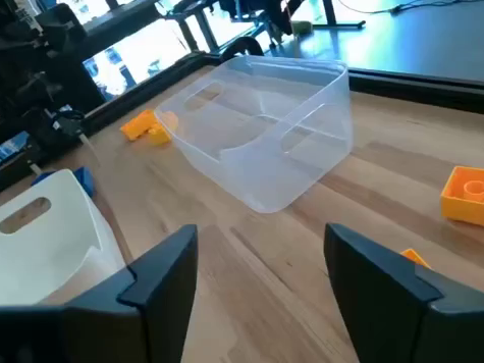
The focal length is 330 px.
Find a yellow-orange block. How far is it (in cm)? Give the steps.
Position in the image: (477, 193)
Endpoints: (469, 222), (480, 169)
Size in pixels = sqrt((480 - 469)^2 + (222 - 169)^2) = 54 px
True size ≈ 3.7 cm
Depth = focal length * true size / size in pixels = 330 * 3.7 / 54 = 22.6 cm
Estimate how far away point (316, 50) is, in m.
3.176
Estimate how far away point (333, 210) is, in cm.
27.5
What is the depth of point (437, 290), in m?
0.063
